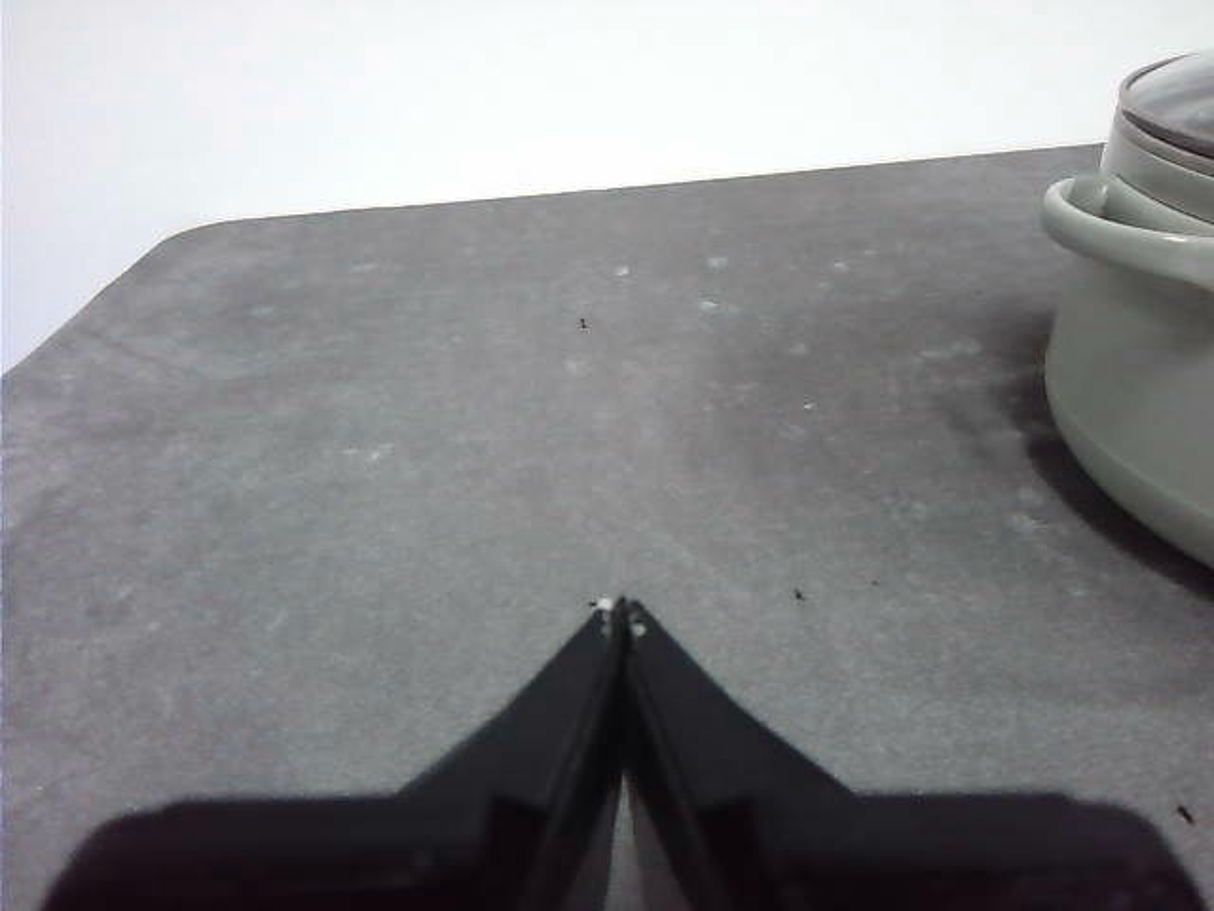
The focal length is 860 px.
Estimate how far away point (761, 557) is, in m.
0.33
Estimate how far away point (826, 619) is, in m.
0.30
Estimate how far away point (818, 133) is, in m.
0.75
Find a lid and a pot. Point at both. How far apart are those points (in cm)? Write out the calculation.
Lid: at (1165, 95), depth ≈ 30.2 cm
Pot: at (1131, 342), depth ≈ 28.7 cm
Difference in the image plane ≈ 9.1 cm
Depth difference = 30.2 − 28.7 = 1.5 cm
Total distance = √(difference in the image plane² + depth difference²) = √(9.1² + 1.5²) = 9.2 cm
